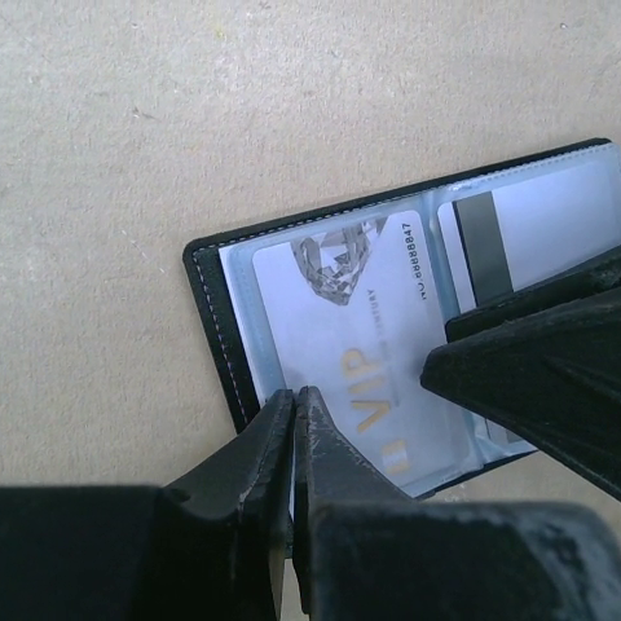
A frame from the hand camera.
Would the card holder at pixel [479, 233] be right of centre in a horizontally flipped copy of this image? No
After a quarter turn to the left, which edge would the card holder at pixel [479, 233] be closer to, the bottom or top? Top
